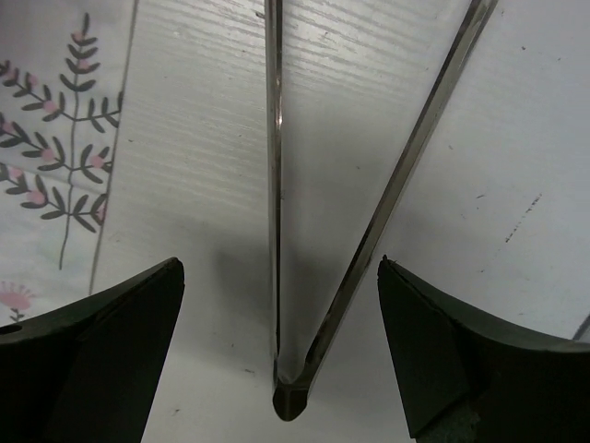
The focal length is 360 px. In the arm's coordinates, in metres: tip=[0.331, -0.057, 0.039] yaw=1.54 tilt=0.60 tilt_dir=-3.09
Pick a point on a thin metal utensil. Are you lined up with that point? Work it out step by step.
Thin metal utensil: at (289, 399)
Where the gripper would land, going straight down: (285, 245)
Gap right in the picture ≈ 0.003 m
Gap up in the picture ≈ -0.073 m
Picture right, in the arm's axes = (cos(yaw), sin(yaw)) = (cos(1.54), sin(1.54)) = (0.031, 1.000)
Picture up, in the arm's axes = (-sin(yaw), cos(yaw)) = (-1.000, 0.031)
Move = gap right · picture right + gap up · picture up = 0.003 · (0.031, 1.000) + (-0.073) · (-1.000, 0.031) = (0.073, 0.001) m
New position = tip + move = (0.331, -0.057) + (0.073, 0.001) = (0.404, -0.056) m
Distance to move = √(0.073² + 0.001²) = 0.073 m
Lined up (within 0.02 m)? 0.073 ≥ 0.02, so no
